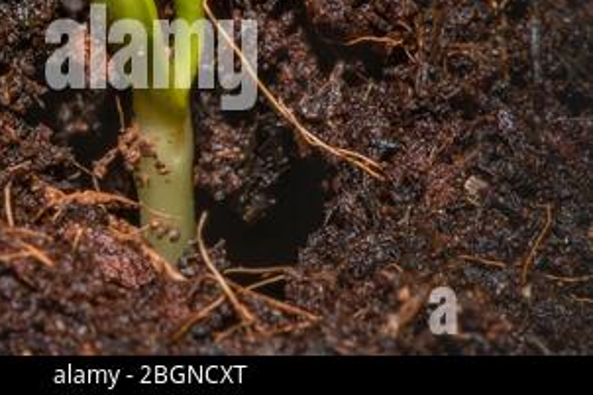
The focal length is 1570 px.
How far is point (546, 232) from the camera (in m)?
0.163
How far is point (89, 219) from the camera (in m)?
0.160
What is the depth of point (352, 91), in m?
0.171
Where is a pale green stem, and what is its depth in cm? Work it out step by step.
Pixel: (165, 175)
Edges: (154, 91), (173, 262)
Apparent span = √((173 - 154)² + (262 - 91)²) = 172 px
Real span ≈ 1.8 cm
Depth = focal length · real span / apparent span = 1570 · 1.8 / 172 = 16.4 cm
